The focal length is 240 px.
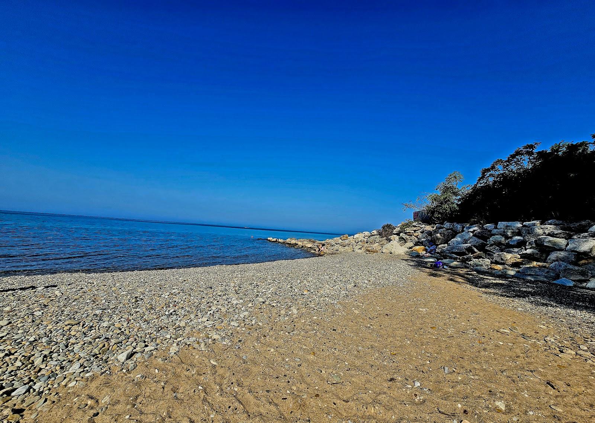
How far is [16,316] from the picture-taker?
6.82 m

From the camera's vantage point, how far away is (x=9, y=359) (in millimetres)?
4840

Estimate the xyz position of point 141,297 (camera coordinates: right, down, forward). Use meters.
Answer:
(-5.70, 3.16, 8.82)

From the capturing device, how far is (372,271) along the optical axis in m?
14.9

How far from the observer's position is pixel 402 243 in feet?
88.3

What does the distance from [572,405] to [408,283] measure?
27.7 feet

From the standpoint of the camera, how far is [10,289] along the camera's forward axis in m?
9.67

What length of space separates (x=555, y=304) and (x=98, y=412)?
14181 millimetres

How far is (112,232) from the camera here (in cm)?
4353

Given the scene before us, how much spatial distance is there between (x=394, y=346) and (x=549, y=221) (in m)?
18.1

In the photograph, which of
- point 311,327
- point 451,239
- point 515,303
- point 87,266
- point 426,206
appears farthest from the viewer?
point 426,206

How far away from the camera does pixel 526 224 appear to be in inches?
683

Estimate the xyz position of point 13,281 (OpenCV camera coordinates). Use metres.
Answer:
(-13.11, 3.22, 11.11)

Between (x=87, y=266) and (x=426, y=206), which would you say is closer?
(x=87, y=266)

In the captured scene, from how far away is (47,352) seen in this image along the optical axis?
513 cm

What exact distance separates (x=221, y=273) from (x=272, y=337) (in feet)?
28.5

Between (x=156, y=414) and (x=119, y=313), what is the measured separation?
15.8 ft

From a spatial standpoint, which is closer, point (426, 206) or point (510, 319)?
point (510, 319)

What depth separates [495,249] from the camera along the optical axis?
17.7 metres

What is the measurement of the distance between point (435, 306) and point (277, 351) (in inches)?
255

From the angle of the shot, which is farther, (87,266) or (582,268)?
(87,266)

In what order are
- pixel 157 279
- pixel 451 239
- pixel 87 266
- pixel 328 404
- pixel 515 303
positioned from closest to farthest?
pixel 328 404 < pixel 515 303 < pixel 157 279 < pixel 87 266 < pixel 451 239

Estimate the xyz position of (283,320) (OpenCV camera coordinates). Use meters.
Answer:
(-0.41, 3.30, 7.30)
